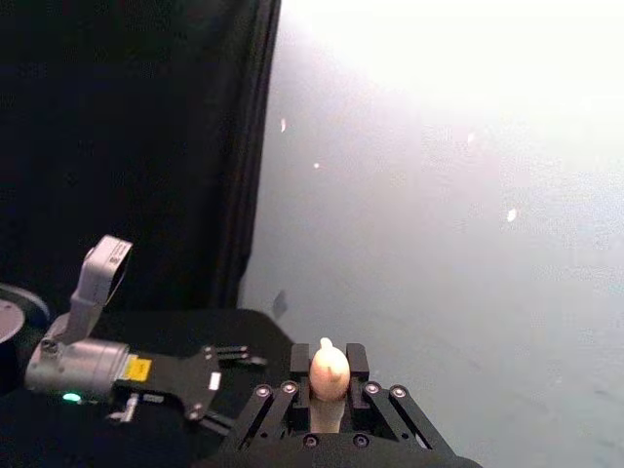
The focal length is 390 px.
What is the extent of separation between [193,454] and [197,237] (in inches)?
24.18

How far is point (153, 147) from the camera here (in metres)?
0.900

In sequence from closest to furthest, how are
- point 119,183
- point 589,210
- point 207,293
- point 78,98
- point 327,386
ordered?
point 327,386, point 589,210, point 78,98, point 119,183, point 207,293

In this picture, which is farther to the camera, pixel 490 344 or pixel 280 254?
pixel 280 254

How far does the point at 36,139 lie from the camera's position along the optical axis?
30.57 inches

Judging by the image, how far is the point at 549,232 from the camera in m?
0.397

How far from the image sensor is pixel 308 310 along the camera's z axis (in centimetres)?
78.6

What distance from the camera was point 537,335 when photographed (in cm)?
40.0

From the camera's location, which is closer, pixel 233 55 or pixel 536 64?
pixel 536 64

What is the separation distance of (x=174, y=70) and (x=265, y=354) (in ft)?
2.208

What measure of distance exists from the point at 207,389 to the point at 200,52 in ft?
2.647

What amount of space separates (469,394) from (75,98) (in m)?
0.900

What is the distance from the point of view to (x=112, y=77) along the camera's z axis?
82.6cm

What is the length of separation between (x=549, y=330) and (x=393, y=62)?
0.450 metres

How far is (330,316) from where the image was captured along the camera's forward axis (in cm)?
72.2

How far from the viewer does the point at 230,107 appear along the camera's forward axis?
980 mm

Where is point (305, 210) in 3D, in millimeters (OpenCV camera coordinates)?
(-9, -51, 818)

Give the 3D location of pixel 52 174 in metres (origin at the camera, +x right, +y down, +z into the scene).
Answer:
(-0.544, -0.127, 0.803)

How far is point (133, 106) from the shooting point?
858 millimetres

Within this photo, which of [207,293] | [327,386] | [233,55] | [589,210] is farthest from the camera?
[207,293]

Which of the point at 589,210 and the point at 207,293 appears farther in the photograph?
the point at 207,293

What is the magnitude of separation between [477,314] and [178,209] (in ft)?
2.453

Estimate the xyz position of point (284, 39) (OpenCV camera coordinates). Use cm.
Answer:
(-6.4, -48.6, 95.2)
